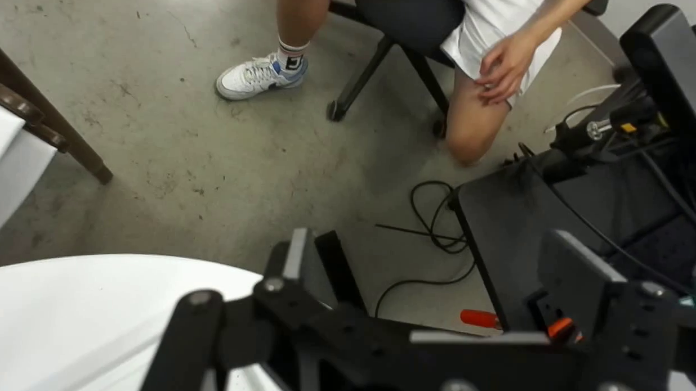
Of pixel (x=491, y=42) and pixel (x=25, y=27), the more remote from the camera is pixel (x=25, y=27).
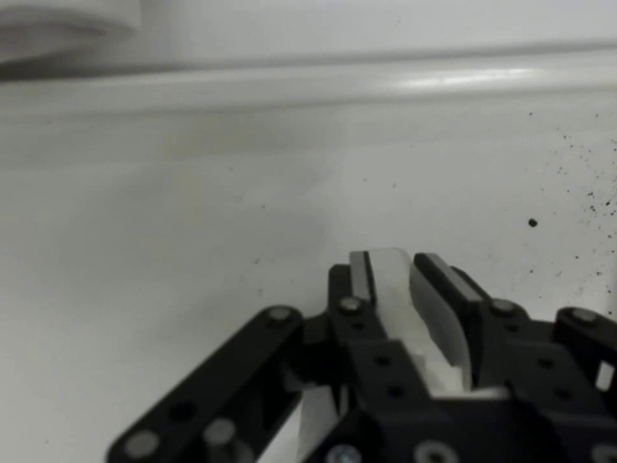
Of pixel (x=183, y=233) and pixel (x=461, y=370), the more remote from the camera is pixel (x=183, y=233).
